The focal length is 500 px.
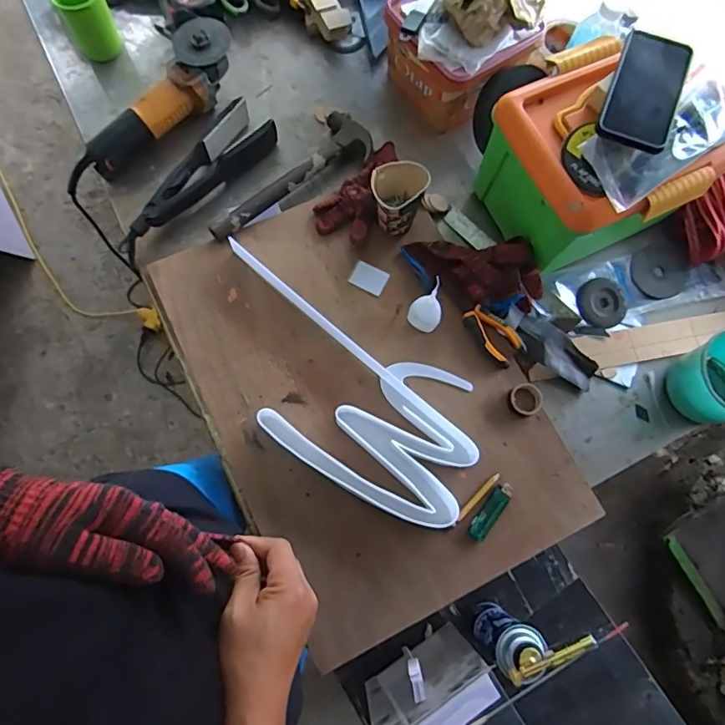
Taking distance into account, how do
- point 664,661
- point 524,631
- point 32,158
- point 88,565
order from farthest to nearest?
1. point 32,158
2. point 664,661
3. point 524,631
4. point 88,565

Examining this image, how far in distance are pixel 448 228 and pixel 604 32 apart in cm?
32.6

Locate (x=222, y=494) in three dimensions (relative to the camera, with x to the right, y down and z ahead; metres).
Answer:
(-0.189, 0.178, 0.682)

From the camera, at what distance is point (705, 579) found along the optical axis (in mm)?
1219

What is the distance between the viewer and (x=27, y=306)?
145.8 cm

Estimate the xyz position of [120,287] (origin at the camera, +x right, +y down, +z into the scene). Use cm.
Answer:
(-72.3, -22.4, 150.7)

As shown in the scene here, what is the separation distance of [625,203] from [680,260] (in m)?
0.28

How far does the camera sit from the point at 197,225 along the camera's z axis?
787mm

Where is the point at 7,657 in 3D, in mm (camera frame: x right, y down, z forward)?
(-181, 151, 257)

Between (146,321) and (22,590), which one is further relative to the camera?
(146,321)

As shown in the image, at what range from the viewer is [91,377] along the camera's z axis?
4.690ft

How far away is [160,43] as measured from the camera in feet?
2.82

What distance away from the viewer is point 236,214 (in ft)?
2.40

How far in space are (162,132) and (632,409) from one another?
82.9 centimetres

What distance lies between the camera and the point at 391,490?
0.65 meters

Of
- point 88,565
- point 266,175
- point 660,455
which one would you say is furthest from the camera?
point 660,455

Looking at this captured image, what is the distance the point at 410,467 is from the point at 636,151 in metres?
0.47

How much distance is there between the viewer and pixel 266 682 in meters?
0.38

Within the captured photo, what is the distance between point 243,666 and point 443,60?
2.577 ft

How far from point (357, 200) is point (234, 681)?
60.8 cm

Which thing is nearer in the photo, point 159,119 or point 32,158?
point 159,119

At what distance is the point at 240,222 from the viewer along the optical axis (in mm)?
744
